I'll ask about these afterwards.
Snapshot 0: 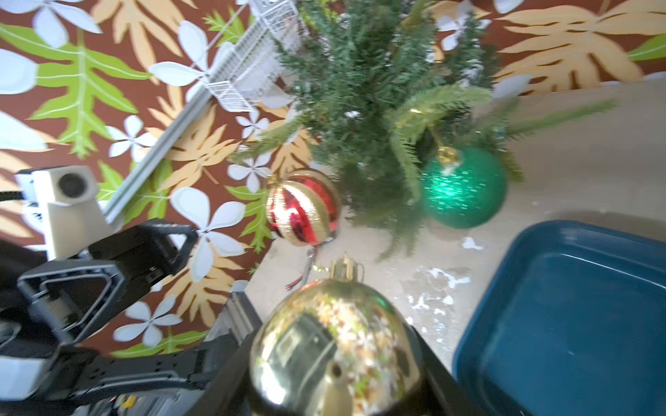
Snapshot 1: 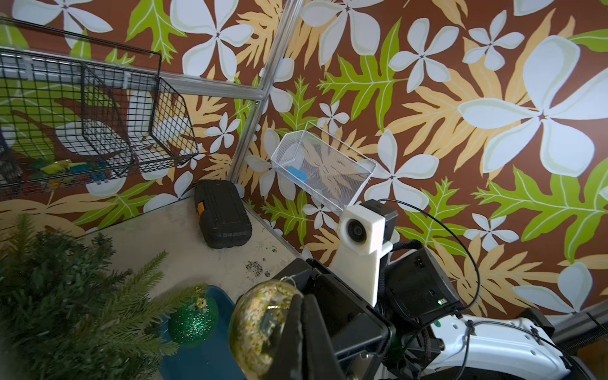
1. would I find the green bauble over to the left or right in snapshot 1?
Left.
